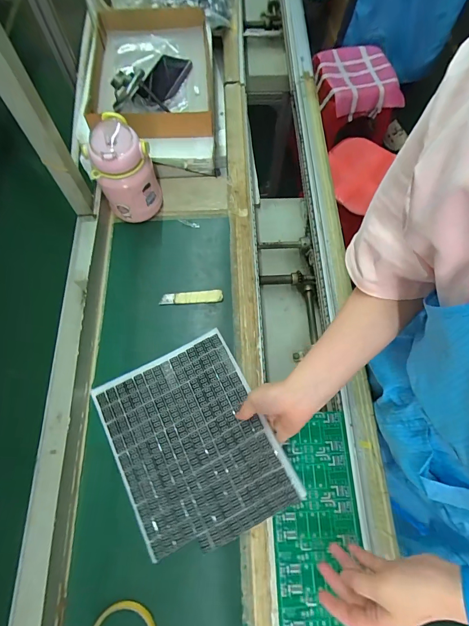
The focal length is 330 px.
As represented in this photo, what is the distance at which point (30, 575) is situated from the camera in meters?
0.53

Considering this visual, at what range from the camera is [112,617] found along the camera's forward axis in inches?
16.85

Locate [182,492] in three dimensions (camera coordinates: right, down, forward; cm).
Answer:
(-7.3, 25.1, 46.7)

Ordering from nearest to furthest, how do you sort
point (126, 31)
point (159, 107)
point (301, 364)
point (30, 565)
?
point (301, 364)
point (30, 565)
point (159, 107)
point (126, 31)

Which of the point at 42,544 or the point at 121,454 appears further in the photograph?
the point at 42,544

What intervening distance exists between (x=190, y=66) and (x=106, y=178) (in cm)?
38.9

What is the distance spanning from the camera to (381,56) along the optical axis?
1.14m

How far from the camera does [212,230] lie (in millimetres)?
643

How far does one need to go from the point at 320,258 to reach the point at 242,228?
162mm

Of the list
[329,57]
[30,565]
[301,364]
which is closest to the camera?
[301,364]

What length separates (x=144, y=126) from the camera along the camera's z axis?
24.83 inches

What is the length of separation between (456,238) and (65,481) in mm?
549

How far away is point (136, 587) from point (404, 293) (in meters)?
0.51

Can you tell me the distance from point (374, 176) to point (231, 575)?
106.9 centimetres

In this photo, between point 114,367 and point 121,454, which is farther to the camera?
point 114,367

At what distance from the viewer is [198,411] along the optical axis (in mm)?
502

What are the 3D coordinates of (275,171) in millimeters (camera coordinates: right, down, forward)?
(153, -529, 1247)

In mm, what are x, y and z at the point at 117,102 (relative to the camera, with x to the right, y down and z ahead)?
(-232, -418, 661)

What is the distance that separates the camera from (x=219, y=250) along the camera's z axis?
628mm

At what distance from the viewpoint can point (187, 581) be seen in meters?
0.46

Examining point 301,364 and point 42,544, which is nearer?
point 301,364

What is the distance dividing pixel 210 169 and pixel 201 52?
312 millimetres

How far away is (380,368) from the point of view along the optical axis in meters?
0.47
